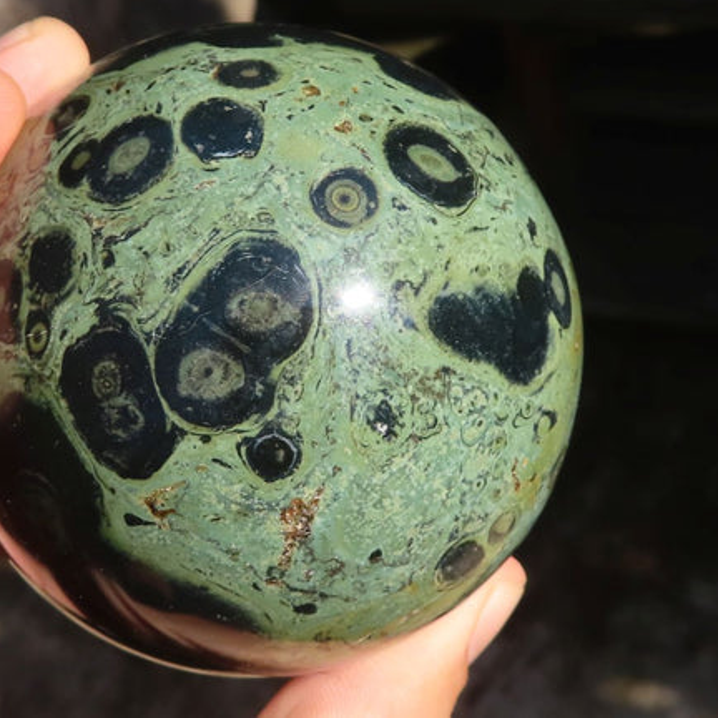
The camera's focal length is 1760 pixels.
- How much jaw opening does the stromatolite sphere at 260,349 require (centimetres)?
- 7.4 centimeters
- If I'm looking through this camera, how far away is the stromatolite sphere at 260,349 (centimetres)?
- 19.5 centimeters
